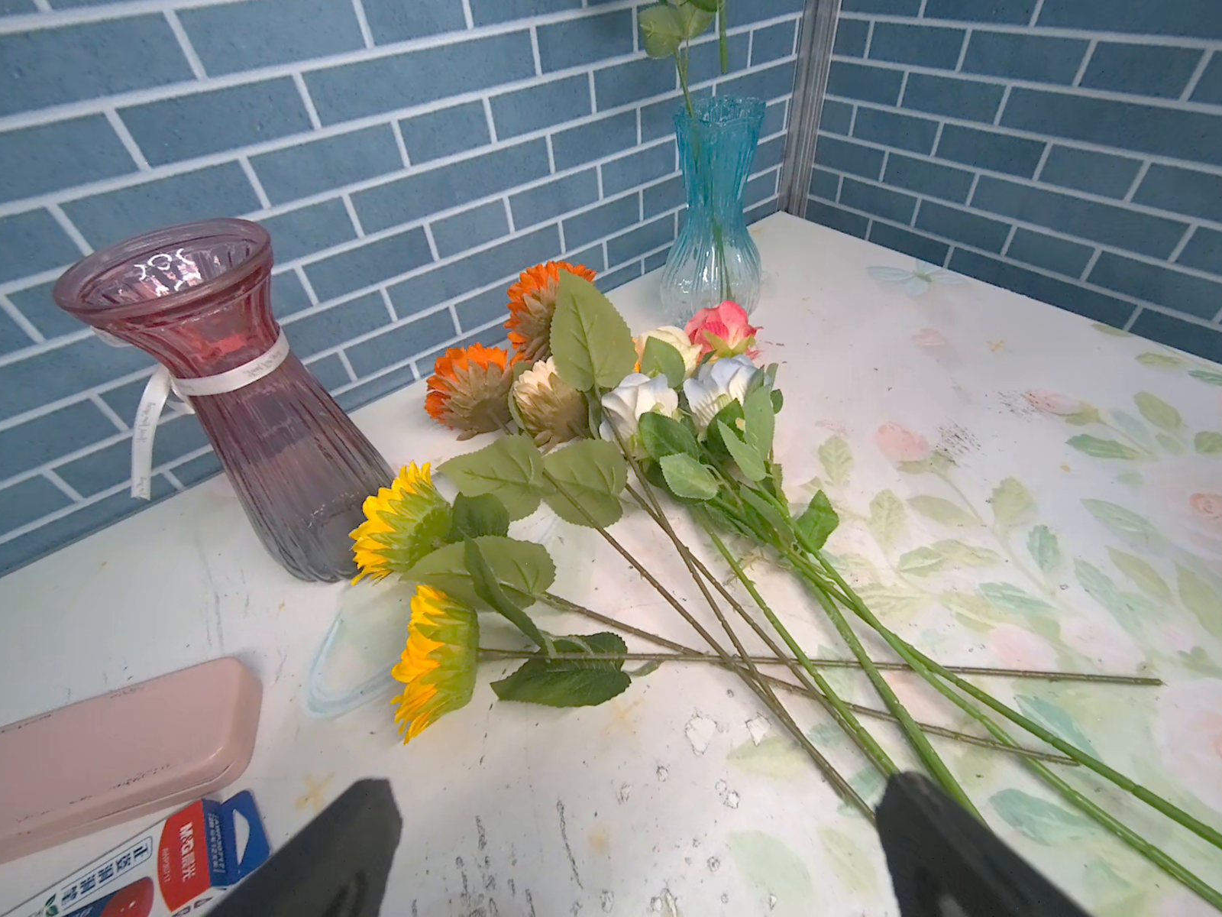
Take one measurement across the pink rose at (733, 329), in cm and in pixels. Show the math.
Physical size ≈ 7.1 cm
Edges: (686, 328), (759, 330)
Size in pixels = √((759 - 686)² + (330 - 328)²) = 73 px
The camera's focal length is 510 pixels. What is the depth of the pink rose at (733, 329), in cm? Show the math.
Depth = focal length × physical size / size in pixels = 510 × 7.1 / 73 = 49.6 cm
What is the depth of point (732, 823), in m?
0.279
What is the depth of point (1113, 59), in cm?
49.7
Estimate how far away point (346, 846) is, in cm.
7.6
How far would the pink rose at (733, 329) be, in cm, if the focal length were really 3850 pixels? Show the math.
Depth = focal length × physical size / size in pixels = 3850 × 7.1 / 73 = 374.5 cm
